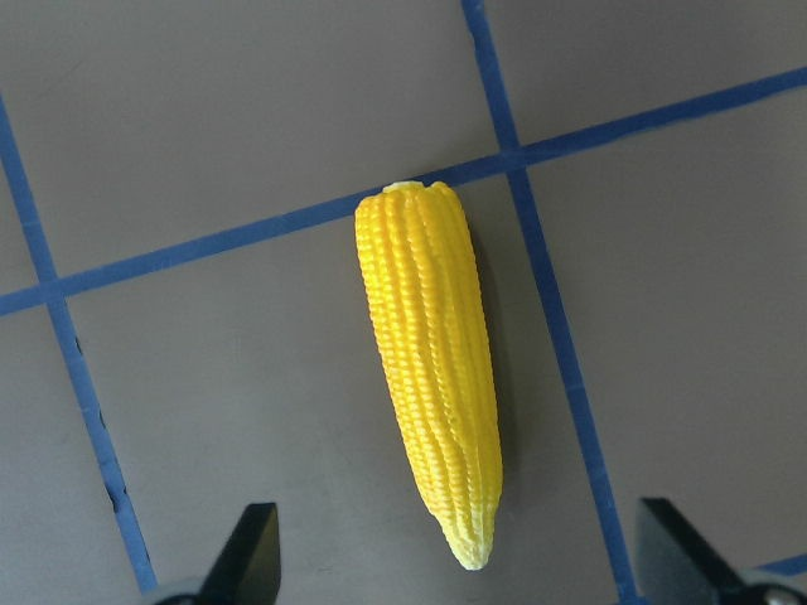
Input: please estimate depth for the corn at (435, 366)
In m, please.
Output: 0.246 m
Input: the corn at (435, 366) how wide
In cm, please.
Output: 4.7 cm
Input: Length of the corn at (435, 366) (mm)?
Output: 182 mm
